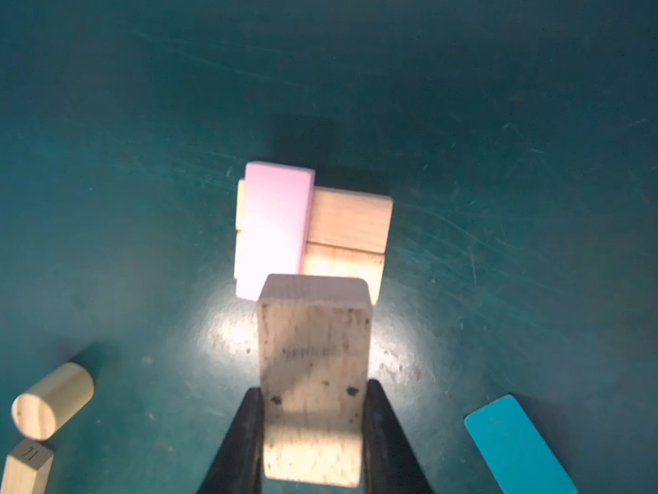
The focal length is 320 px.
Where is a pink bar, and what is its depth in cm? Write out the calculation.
Pixel: (277, 186)
Edges: (242, 229), (306, 237)
Size in the image = sqrt((306 - 242)**2 + (237 - 229)**2) = 64 px
Actual size ~ 2.9 cm
Depth = focal length * actual size / size in the image = 320 * 2.9 / 64 = 14.5 cm
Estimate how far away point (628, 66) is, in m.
0.132
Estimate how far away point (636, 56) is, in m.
0.131
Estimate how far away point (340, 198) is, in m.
0.135
